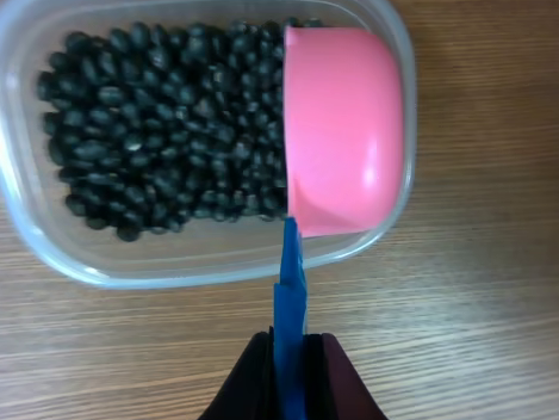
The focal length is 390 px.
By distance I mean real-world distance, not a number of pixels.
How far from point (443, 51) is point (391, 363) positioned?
21.3cm

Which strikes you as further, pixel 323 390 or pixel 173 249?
pixel 173 249

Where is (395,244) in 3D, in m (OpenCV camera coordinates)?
(0.077, 0.023, 0.253)

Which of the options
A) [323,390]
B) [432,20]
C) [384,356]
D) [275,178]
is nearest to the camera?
[323,390]

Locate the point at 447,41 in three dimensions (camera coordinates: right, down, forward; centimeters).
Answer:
(10.0, -10.0, 22.4)

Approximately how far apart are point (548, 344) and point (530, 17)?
0.791ft

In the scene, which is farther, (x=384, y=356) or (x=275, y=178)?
(x=384, y=356)

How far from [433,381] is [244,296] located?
162 mm

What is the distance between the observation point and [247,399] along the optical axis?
0.063 m

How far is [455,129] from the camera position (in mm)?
238

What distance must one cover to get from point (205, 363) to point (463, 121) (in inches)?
8.97

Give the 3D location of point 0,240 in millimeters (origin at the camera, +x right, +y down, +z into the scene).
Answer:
(-154, 17, 219)

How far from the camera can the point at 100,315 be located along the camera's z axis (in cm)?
23.8

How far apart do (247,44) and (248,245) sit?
11.8 cm

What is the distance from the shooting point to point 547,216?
0.865 ft

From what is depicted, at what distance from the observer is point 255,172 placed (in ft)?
0.599

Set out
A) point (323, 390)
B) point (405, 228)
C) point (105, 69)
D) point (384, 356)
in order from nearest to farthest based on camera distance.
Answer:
point (323, 390), point (105, 69), point (405, 228), point (384, 356)

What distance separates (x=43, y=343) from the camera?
23.8 cm

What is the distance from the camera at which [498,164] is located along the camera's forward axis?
24.8 centimetres

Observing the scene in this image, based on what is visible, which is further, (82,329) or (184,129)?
(82,329)

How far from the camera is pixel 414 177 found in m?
0.243

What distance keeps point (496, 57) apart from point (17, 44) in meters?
0.245

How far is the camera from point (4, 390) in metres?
0.242
